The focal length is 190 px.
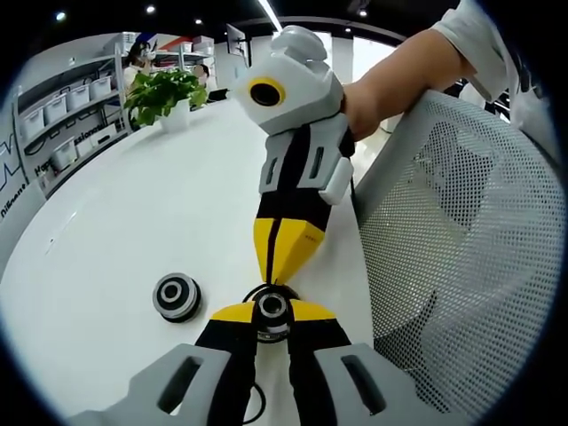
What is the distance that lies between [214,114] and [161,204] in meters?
0.815

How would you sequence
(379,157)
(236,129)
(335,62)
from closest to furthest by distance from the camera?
(379,157) → (236,129) → (335,62)

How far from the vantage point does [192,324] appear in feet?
0.404

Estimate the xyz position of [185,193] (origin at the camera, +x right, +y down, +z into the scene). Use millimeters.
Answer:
(-147, -36, 268)

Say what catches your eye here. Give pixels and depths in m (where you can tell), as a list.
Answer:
- small metal wheel (272, 304): 0.125 m
- thin black ring (253, 291)

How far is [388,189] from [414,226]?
6.9 cm

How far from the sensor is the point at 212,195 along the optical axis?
0.848 ft

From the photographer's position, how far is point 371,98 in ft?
0.522

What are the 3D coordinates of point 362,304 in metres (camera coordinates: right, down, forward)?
(0.070, 0.076, 0.136)

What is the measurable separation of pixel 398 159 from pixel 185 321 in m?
0.289

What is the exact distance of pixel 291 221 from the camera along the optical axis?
12.7cm

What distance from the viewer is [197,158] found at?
0.371 metres

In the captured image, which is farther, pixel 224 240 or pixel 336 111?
pixel 224 240

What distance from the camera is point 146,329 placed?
11.1 centimetres

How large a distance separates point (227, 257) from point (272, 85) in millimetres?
157

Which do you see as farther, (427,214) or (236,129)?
(236,129)

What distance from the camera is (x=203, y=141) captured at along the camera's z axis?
465 millimetres

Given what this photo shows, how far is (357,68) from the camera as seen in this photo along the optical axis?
12.106 ft
